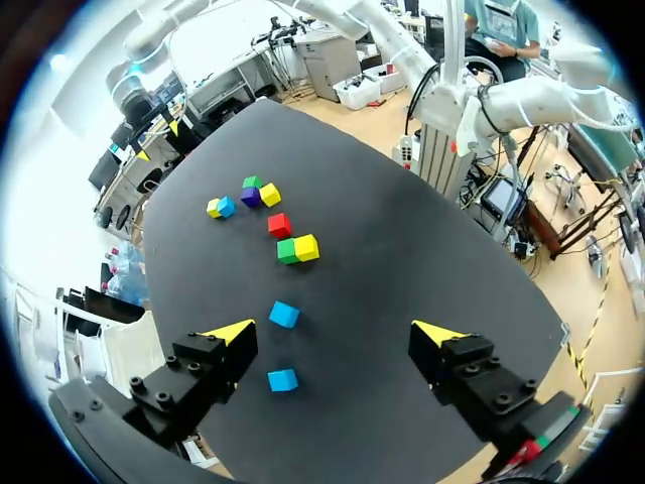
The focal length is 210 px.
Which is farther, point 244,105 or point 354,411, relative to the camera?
point 244,105

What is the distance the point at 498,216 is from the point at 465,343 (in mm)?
915

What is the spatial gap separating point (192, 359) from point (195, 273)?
1.401 ft

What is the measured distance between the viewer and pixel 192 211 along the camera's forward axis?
490 millimetres

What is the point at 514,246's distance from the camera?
30.18 inches

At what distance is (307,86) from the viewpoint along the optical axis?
2.179 metres

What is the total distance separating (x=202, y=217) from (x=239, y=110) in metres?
2.416

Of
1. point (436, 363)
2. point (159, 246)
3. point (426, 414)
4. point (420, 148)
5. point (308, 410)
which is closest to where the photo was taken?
point (436, 363)

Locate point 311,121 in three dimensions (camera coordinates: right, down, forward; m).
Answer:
(-0.056, -0.346, 0.513)

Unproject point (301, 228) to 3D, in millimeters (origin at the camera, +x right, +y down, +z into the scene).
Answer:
(-55, -33, 378)

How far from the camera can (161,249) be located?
0.473 m

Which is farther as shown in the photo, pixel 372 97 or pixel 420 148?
pixel 372 97

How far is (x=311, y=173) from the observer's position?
0.426 meters

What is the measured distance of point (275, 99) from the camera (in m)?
2.153

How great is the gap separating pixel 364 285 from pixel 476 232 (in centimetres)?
21.1

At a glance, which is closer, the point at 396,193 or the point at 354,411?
the point at 354,411

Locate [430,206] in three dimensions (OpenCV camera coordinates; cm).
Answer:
(17.0, -7.0, 33.5)

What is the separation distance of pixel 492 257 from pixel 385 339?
8.55 inches

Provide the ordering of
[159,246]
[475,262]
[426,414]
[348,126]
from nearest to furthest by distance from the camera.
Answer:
[426,414] → [475,262] → [159,246] → [348,126]

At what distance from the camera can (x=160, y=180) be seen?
1301 mm

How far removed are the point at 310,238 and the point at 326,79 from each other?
80.75 inches

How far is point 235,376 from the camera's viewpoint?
0.073 m

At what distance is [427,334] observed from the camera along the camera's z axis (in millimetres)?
86
